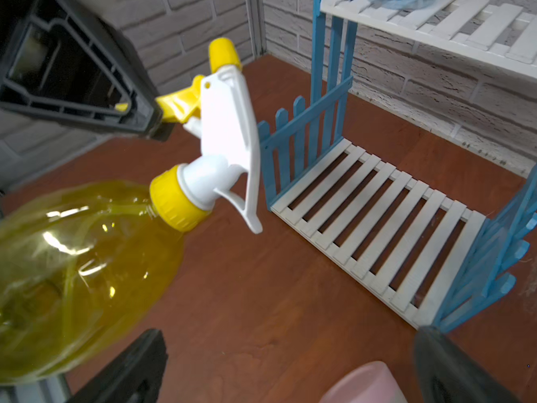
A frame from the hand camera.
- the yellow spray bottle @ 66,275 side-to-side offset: 105 mm left
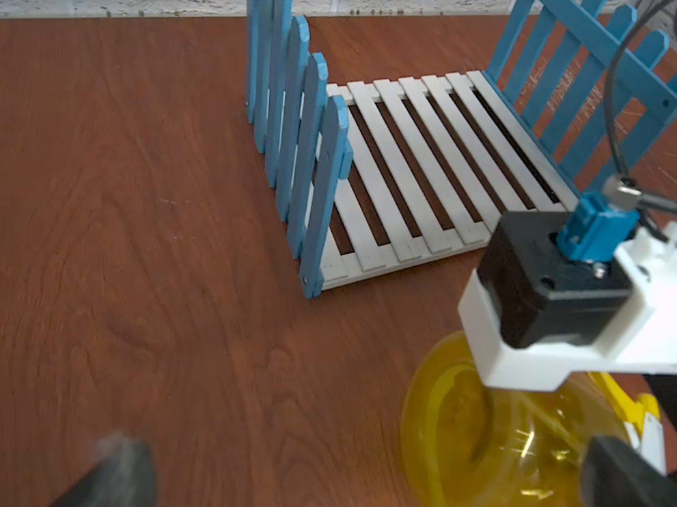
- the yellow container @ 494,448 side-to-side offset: 51 mm right
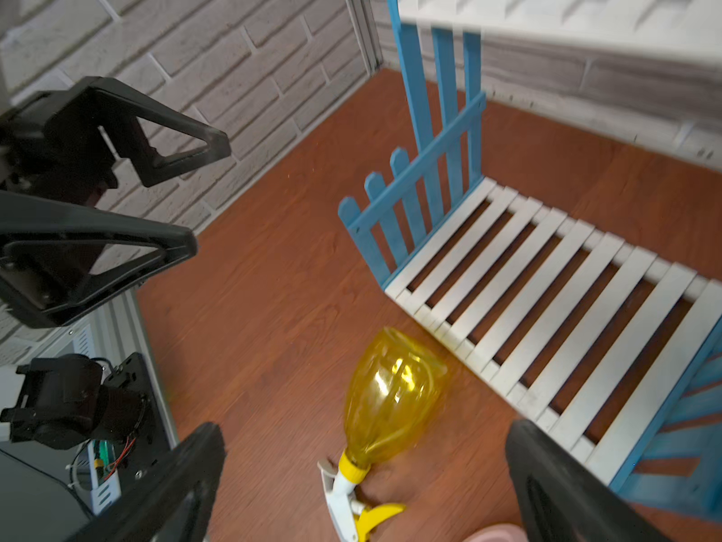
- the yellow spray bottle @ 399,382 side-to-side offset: 29 mm right
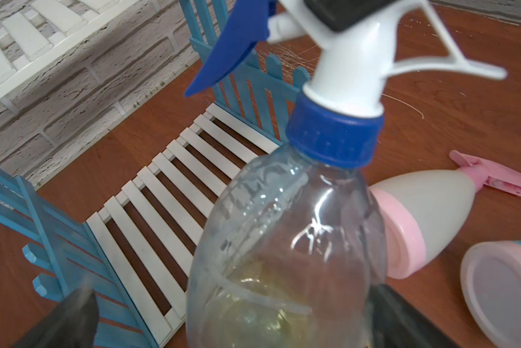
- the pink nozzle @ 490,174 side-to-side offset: 296 mm right
